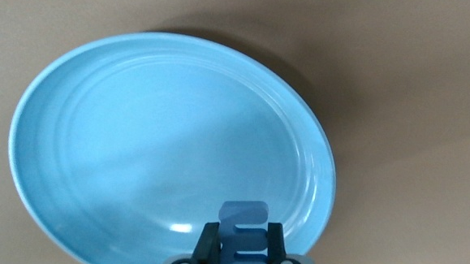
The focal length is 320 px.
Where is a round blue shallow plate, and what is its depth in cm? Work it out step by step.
Location: (144, 130)
Endpoints: (13, 172), (321, 128)
Size in pixels = sqrt((321 - 13)^2 + (172 - 128)^2) = 311 px
Actual size: about 18.5 cm
Depth = focal length * actual size / size in pixels = 320 * 18.5 / 311 = 19.0 cm
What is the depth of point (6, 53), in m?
0.18
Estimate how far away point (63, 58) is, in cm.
15.5
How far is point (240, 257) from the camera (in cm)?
14.5
